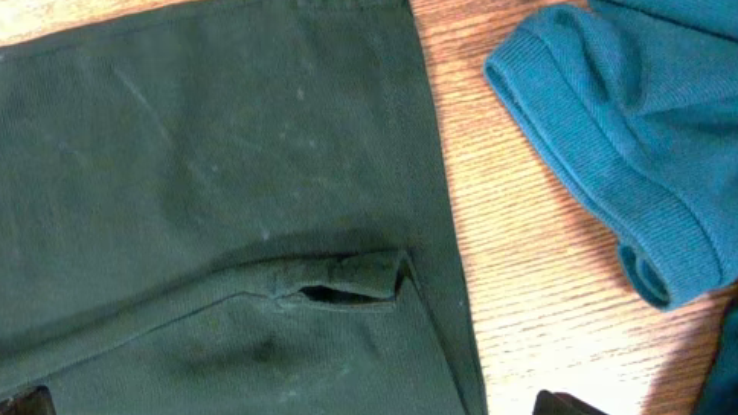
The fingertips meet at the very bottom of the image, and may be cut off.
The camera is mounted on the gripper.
**How far is the fabric seen at x=647, y=86 laterally from where the fingertips are?**
12.3cm right

**How far away from the viewer does the fabric seen at x=647, y=86 sit?**
17.7cm

**how much up/down does the arm need to go, in the gripper's frame, to face the fabric seen at x=647, y=86 straight on**
4.5cm up

